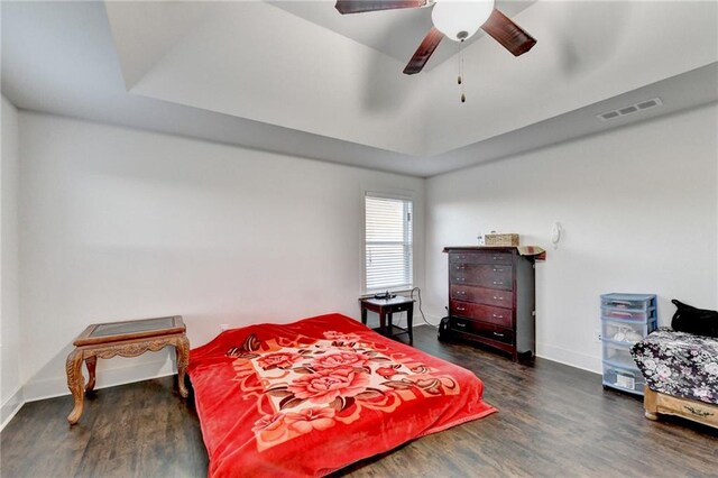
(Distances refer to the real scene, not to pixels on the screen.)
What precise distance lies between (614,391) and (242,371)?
330cm

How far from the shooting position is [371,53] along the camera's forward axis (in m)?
2.95

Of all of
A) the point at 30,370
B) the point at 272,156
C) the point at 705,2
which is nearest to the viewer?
the point at 705,2

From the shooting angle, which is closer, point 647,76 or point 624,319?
point 647,76

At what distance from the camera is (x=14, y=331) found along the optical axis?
2.57 m

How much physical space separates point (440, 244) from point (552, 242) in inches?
67.0

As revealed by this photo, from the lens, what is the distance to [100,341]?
7.76 ft

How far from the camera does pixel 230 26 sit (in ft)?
7.86

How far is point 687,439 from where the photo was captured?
2.08 m

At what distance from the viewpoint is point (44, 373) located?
274 centimetres

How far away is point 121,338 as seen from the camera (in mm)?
2432

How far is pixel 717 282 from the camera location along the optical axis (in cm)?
260

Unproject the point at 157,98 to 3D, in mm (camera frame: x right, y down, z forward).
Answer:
(-1605, -1122, 2496)

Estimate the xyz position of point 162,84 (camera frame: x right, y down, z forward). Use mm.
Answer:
(-1555, -1218, 2473)

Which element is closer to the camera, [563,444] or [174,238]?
[563,444]

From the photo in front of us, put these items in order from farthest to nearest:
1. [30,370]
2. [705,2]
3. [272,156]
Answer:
[272,156]
[30,370]
[705,2]

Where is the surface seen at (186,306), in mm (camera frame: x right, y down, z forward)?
(-1828, 721, 3324)

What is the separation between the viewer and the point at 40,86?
2348 millimetres

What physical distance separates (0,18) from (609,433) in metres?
4.45

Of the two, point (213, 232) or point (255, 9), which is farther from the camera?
point (213, 232)

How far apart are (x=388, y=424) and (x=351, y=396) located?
33cm

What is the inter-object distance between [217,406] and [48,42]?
2525 mm

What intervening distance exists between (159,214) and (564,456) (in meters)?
3.90
